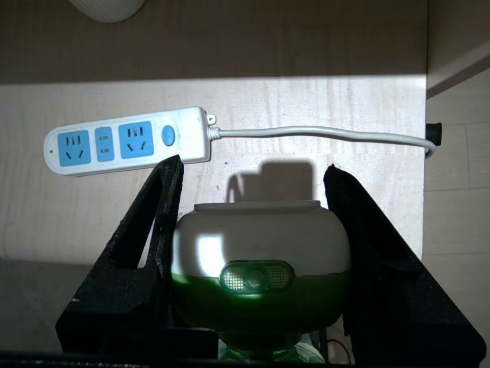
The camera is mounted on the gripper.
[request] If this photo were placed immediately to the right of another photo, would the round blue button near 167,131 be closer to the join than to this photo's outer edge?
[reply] yes
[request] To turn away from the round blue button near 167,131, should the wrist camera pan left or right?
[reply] right
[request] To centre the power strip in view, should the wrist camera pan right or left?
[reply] left
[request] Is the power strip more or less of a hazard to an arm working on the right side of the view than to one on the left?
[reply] less
